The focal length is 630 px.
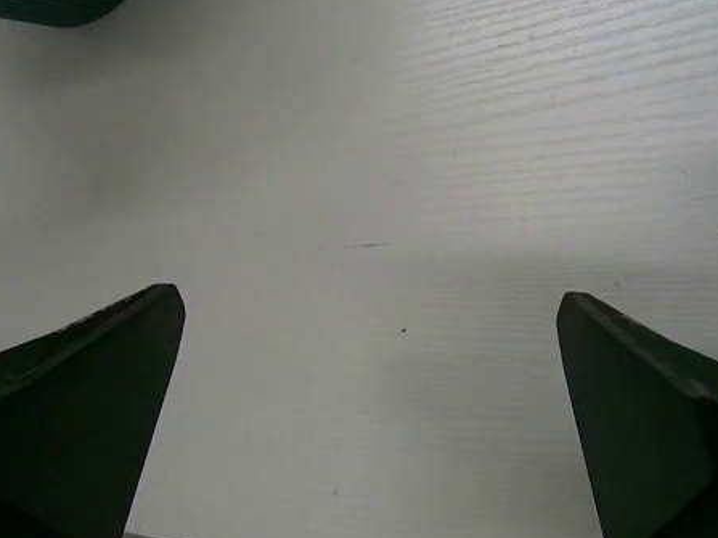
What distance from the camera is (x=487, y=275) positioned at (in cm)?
25.1

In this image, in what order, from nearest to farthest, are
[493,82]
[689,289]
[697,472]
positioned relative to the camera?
[697,472] < [689,289] < [493,82]

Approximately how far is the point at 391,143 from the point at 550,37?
7.7cm

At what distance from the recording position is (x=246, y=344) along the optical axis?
12.48 inches

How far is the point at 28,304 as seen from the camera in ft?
1.314

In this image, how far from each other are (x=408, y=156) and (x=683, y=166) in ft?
0.347

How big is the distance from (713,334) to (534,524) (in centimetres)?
10.4

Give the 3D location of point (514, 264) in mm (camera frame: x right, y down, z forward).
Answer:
(61, -2, 244)

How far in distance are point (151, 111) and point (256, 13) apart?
81 mm

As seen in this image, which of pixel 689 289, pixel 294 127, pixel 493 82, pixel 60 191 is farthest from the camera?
pixel 60 191

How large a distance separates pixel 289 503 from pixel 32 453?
0.239 meters

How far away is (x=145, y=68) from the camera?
13.00 inches

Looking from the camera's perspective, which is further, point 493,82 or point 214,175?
point 214,175

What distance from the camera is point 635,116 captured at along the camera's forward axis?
21.6 centimetres

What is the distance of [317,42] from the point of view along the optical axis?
277mm

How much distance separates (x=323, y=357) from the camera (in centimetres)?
29.5

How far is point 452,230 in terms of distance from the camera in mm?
256

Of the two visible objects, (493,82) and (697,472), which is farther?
(493,82)

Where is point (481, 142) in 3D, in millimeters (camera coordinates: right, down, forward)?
(49, -50, 246)

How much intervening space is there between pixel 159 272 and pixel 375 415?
141 mm

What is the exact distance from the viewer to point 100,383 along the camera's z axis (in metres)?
0.112

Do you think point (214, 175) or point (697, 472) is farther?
point (214, 175)

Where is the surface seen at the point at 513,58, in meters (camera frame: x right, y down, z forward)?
(0.059, -0.081, 0.235)
